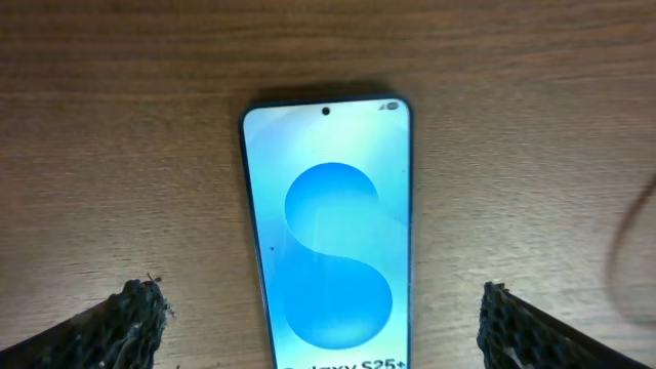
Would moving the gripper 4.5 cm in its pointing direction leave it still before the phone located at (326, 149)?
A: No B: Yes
B: Yes
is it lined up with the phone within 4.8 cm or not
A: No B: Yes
B: Yes
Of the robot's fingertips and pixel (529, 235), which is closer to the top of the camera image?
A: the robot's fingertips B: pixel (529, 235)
B: pixel (529, 235)
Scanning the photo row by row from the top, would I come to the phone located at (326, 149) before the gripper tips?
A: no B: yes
B: yes
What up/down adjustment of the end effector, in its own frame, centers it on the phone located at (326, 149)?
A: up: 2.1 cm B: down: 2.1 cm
A: up: 2.1 cm
